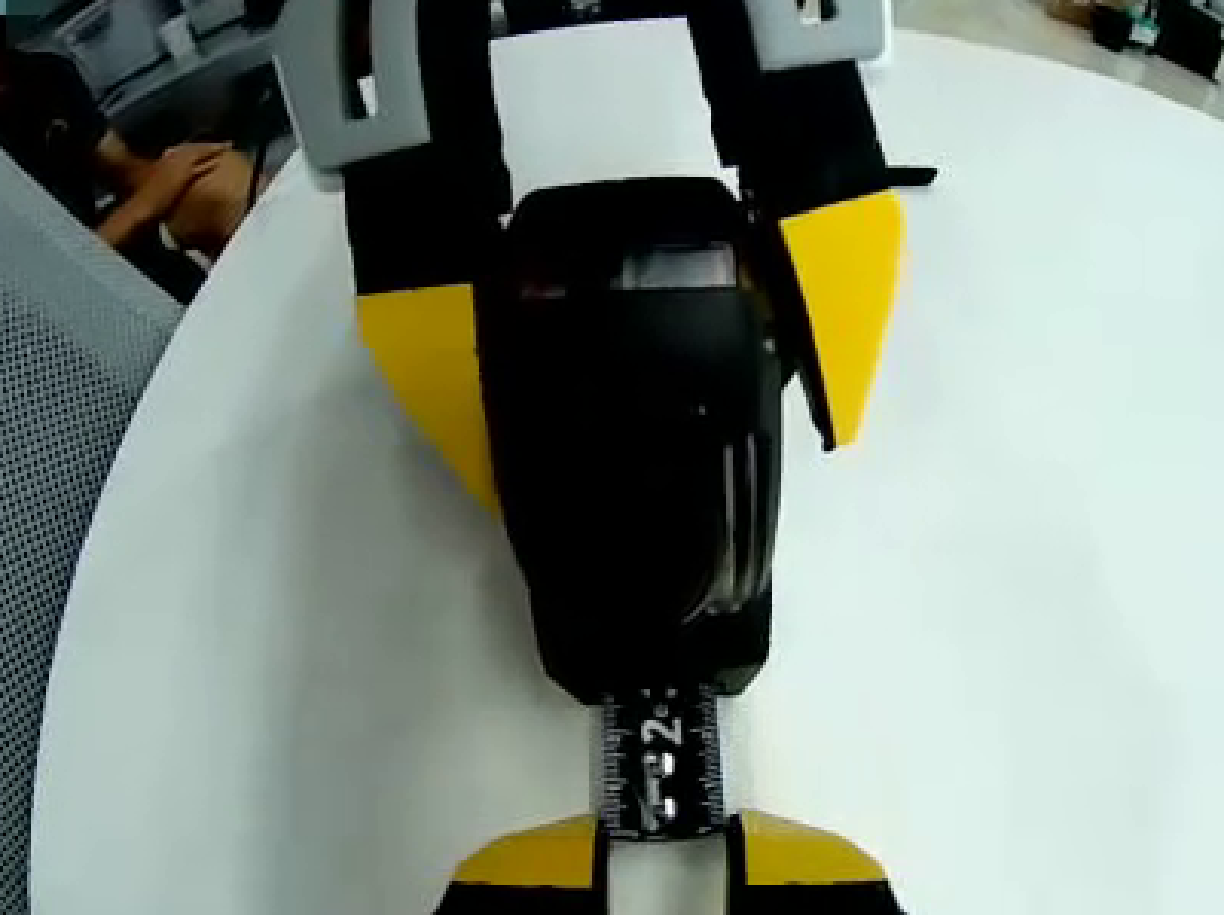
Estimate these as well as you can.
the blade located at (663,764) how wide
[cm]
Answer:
2.3 centimetres
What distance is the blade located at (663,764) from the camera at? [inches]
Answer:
4.6 inches
